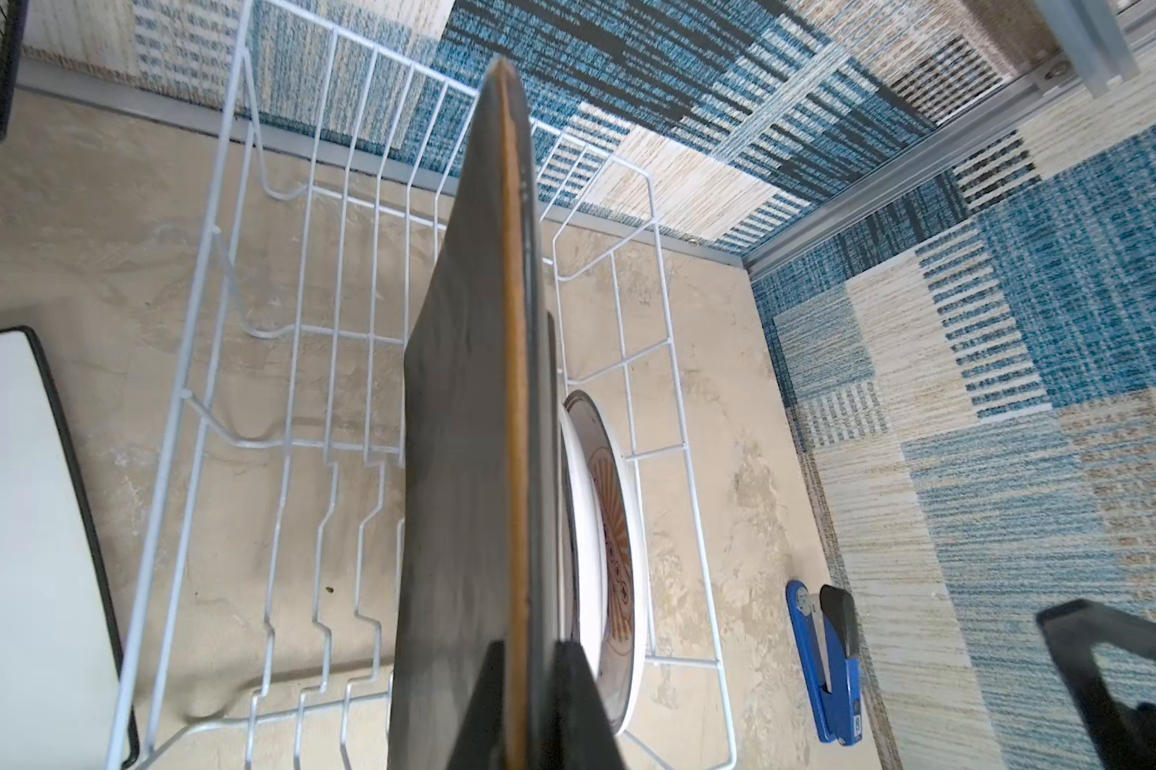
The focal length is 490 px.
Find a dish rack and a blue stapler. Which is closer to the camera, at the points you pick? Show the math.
Dish rack: at (380, 103), depth ≈ 42.0 cm
Blue stapler: at (835, 693), depth ≈ 52.4 cm
Depths: 42.0 < 52.4
Answer: dish rack
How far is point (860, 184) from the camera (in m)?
0.636
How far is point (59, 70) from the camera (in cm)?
33.7
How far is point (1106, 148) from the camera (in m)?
0.474
